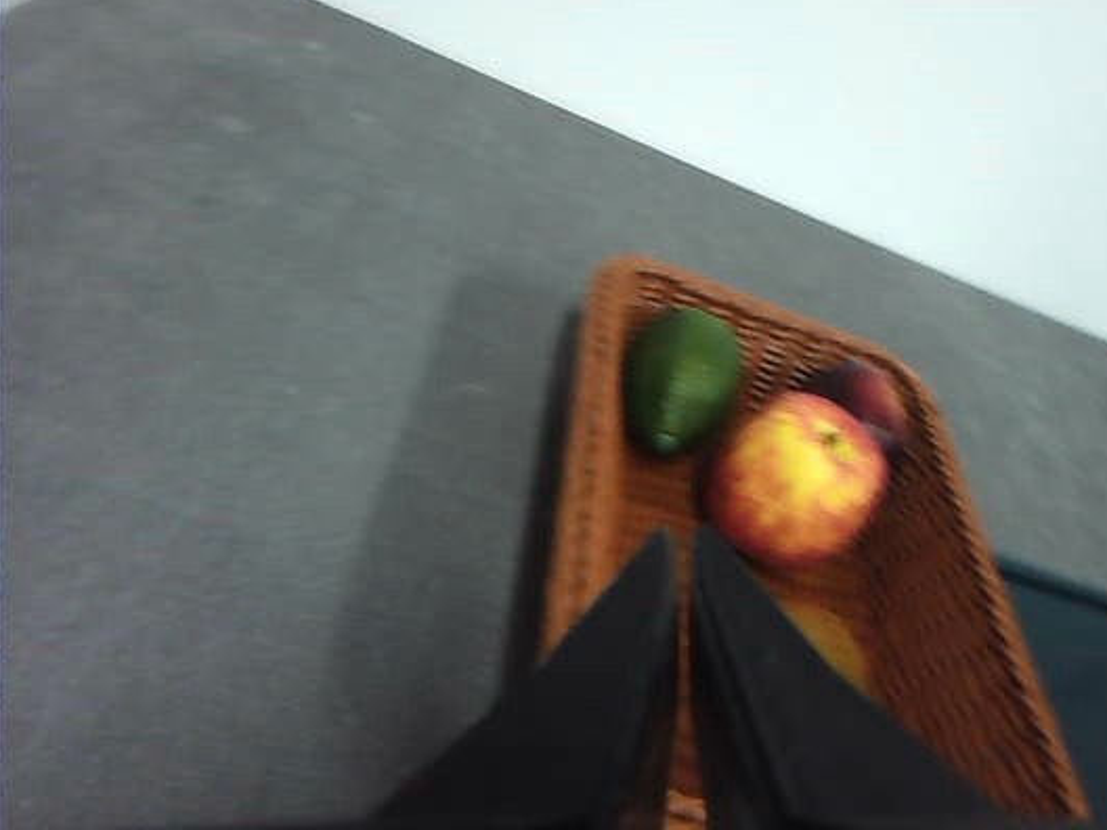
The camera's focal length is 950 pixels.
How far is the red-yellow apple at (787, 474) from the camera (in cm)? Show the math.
Actual size ≈ 6.5 cm
Opposite edges: (741, 428), (852, 539)
Size in pixels = √((852 - 741)² + (539 - 428)²) = 157 px
Distance from the camera = focal length × actual size / size in pixels = 950 × 6.5 / 157 = 39.3 cm
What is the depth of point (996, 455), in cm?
62.2
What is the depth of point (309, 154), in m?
0.54
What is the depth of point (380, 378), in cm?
42.2
